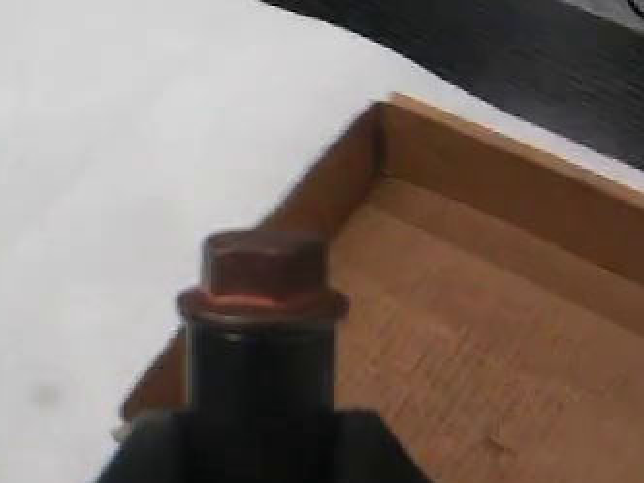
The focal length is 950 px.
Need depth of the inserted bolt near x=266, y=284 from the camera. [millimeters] ~110 millimeters.
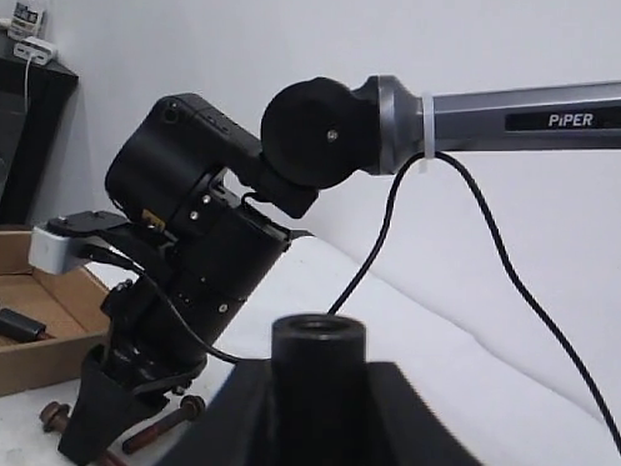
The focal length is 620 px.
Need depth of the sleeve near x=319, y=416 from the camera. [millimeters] ~104 millimeters.
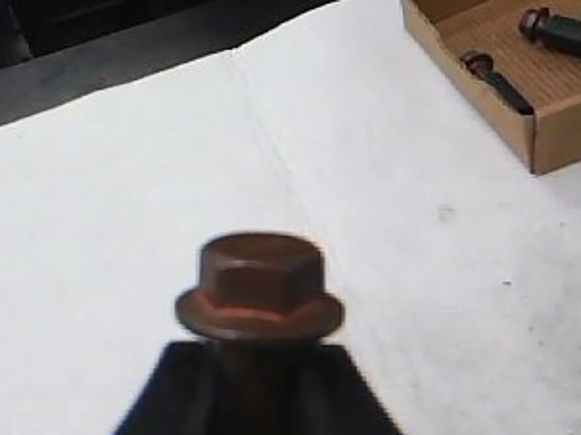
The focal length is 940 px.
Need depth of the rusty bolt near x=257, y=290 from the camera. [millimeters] ~110 millimeters.
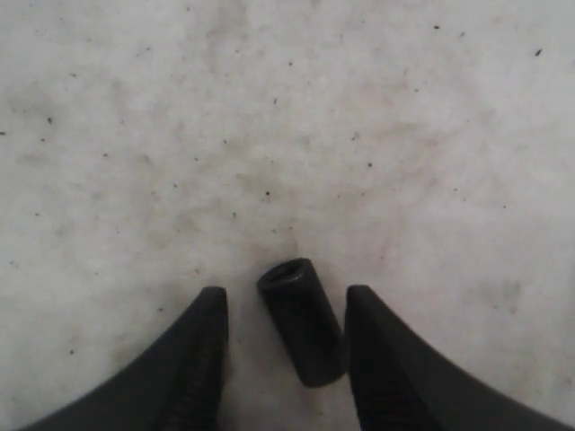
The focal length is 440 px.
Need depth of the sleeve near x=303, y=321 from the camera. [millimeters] ~126 millimeters.
